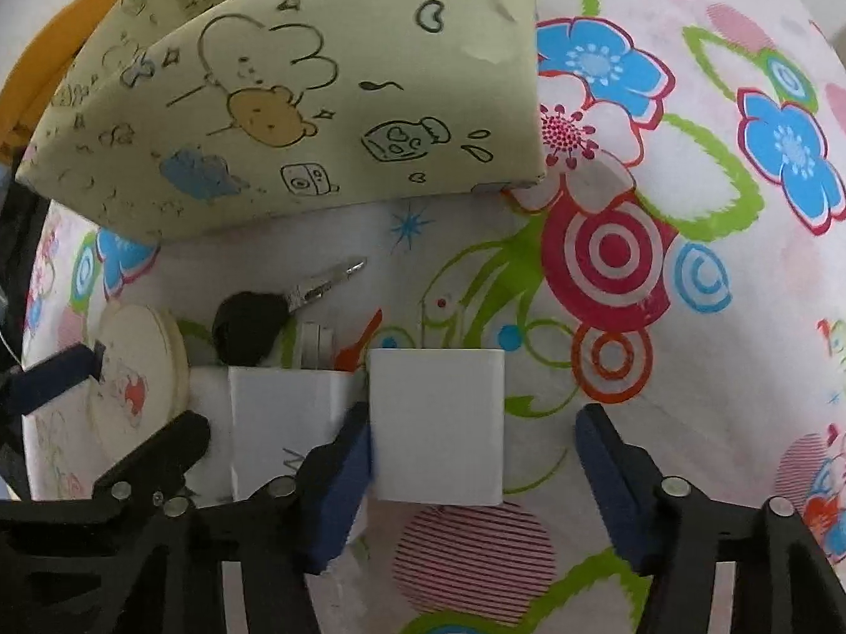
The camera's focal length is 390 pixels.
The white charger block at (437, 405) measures 0.04 m across.
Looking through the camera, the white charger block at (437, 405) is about 0.11 m away.
